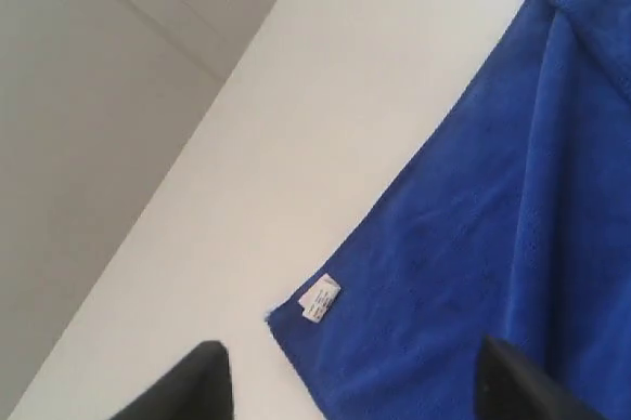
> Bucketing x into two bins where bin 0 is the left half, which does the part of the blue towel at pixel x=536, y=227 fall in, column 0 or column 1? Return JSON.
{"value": "column 1"}
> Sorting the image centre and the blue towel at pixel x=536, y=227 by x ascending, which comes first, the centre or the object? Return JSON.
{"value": "the centre"}
